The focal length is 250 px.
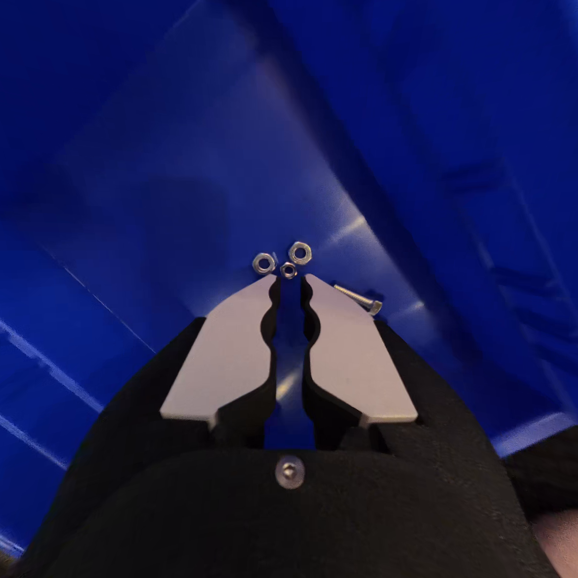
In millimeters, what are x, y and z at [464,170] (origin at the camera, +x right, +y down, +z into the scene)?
(60, -40, 86)

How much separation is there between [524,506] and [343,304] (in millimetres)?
244

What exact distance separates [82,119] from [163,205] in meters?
0.06

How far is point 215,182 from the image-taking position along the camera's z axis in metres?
0.15

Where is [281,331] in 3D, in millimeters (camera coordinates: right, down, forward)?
(-5, 29, 174)

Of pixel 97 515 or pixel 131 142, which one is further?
pixel 131 142

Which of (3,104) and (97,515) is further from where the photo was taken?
(3,104)

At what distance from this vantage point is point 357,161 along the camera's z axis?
5.63 inches

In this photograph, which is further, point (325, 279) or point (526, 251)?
point (325, 279)

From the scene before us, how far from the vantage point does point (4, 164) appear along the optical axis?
0.432 ft

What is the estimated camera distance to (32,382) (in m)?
0.12

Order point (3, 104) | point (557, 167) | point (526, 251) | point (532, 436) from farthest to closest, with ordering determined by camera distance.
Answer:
point (532, 436) > point (3, 104) > point (526, 251) > point (557, 167)

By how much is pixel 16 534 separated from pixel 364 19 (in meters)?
0.21

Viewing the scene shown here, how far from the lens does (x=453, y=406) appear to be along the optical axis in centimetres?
6.5

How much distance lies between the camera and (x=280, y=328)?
17.3 cm

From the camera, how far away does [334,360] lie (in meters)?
0.08

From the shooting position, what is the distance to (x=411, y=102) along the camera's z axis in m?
0.09

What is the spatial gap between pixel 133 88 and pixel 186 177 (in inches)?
1.88

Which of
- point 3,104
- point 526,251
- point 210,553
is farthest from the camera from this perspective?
point 3,104

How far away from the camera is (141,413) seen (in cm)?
6.3

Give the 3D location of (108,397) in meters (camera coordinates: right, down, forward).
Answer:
(-0.098, 0.059, 0.140)

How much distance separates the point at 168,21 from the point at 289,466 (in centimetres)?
18.8

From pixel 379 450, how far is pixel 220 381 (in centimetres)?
4.4
